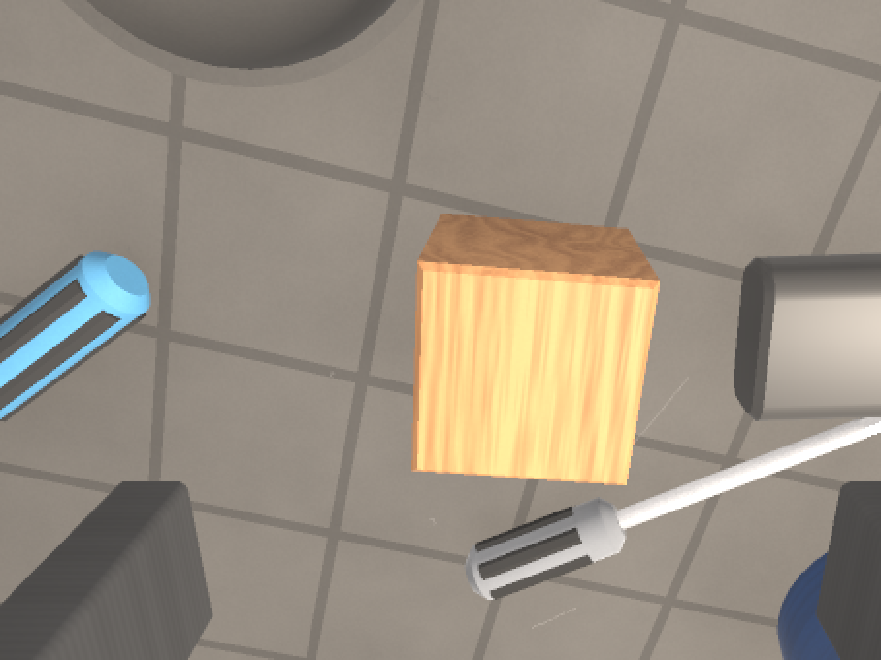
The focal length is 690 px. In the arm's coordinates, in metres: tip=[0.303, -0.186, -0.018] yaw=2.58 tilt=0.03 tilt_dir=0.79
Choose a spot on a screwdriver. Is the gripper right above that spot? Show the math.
Screwdriver: pixel (604, 525)
Spot straight below the gripper: (516, 466)
Gap right in the image: about 0.022 m
Gap up in the image: about -0.036 m
Image right, in the arm's axes = (cos(yaw), sin(yaw)) = (cos(2.58), sin(2.58)) = (-0.846, 0.533)
Image up, in the arm's axes = (-sin(yaw), cos(yaw)) = (-0.533, -0.846)
Move = gap right * image right + gap up * image up = 0.022 * (-0.846, 0.533) + (-0.036) * (-0.533, -0.846) = (0.001, 0.042) m
Target = tip + move = (0.303, -0.186) + (0.001, 0.042) = (0.304, -0.144) m
Distance to move = sqrt(0.001^2 + 0.042^2) = 0.042 m
Lined up (within 0.02 m)? 0.042 >= 0.02, so no
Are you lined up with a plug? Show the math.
Plug: pixel (837, 334)
Spot straight below the gripper: (516, 466)
Gap right in the image: about 0.069 m
Gap up in the image: about 0.018 m
Image right, in the arm's axes = (cos(yaw), sin(yaw)) = (cos(2.58), sin(2.58)) = (-0.846, 0.533)
Image up, in the arm's axes = (-sin(yaw), cos(yaw)) = (-0.533, -0.846)
Move = gap right * image right + gap up * image up = 0.069 * (-0.846, 0.533) + 0.018 * (-0.533, -0.846) = (-0.068, 0.022) m
Target = tip + move = (0.303, -0.186) + (-0.068, 0.022) = (0.235, -0.164) m
Distance to move = sqrt((-0.068)^2 + 0.022^2) = 0.071 m
Lined up (within 0.02 m)? 0.071 >= 0.02, so no
